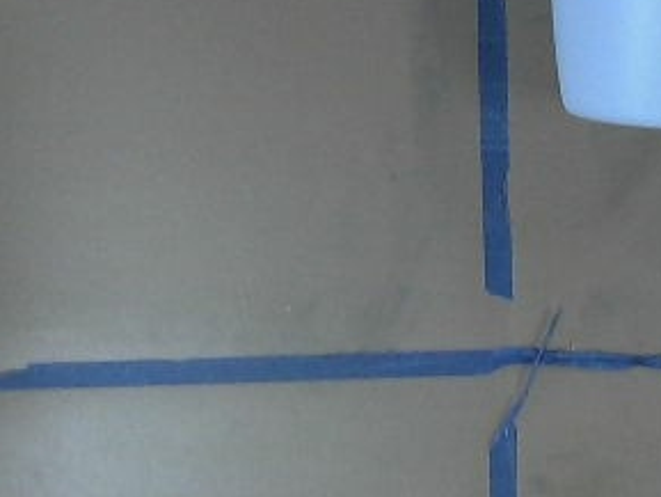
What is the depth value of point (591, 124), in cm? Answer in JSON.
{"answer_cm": 37.5}
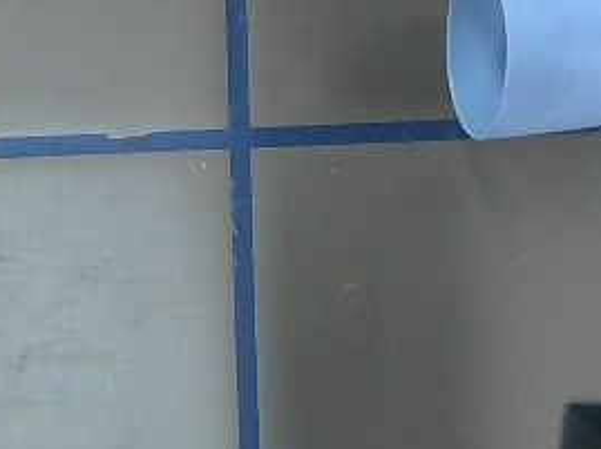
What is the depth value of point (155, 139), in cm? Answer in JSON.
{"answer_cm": 49.7}
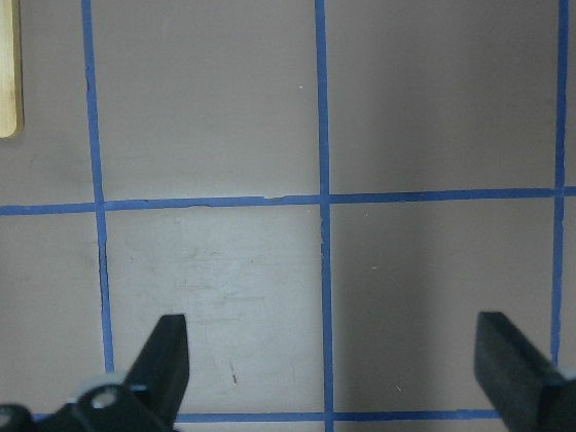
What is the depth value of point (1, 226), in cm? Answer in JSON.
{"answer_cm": 52.4}
